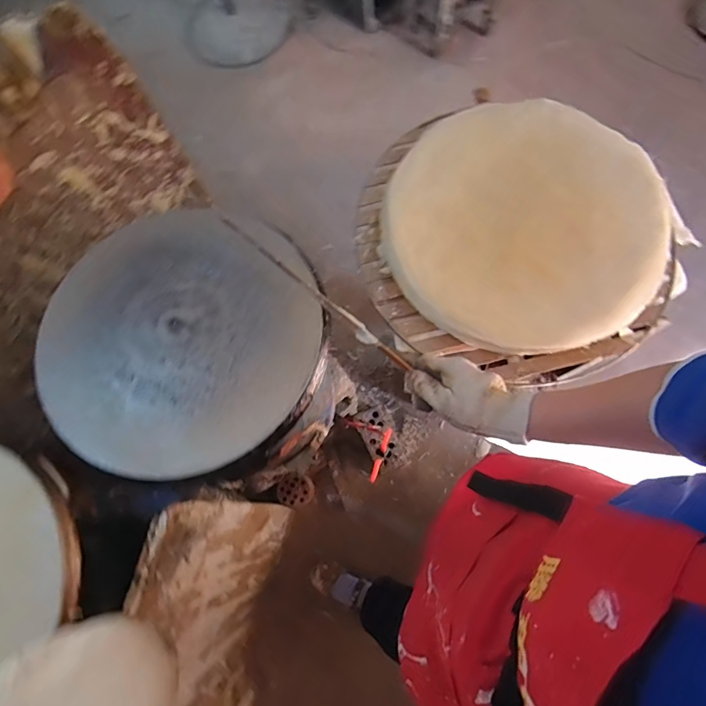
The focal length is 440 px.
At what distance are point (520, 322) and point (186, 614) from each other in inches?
28.26

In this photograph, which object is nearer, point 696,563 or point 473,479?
point 696,563

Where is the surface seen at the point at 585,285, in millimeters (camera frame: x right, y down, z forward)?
(324, -94, 614)

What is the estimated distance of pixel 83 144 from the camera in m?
0.75

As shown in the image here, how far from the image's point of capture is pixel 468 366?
48.4cm

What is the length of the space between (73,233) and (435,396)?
746 millimetres

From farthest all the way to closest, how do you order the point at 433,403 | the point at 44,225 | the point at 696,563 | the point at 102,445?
1. the point at 44,225
2. the point at 102,445
3. the point at 433,403
4. the point at 696,563

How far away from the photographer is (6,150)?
2.117ft

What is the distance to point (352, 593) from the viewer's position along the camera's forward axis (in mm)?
1203

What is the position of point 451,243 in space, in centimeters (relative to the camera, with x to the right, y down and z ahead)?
(14.1, -15.6, 63.0)

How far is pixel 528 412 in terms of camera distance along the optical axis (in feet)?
1.47

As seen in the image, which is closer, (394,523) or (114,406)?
(114,406)

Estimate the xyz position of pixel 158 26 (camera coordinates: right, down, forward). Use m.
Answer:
(-0.909, -1.530, 2.065)

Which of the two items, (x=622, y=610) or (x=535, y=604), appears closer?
(x=622, y=610)

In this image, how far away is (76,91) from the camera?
699mm

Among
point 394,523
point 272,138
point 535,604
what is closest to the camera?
point 535,604

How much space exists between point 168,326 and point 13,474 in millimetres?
268

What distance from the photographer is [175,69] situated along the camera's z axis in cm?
219.0

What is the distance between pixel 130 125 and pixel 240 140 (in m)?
1.46

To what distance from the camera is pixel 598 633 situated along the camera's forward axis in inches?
9.12

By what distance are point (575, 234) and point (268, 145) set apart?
185.2 centimetres

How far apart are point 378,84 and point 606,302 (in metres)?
1.70

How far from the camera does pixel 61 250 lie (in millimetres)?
808
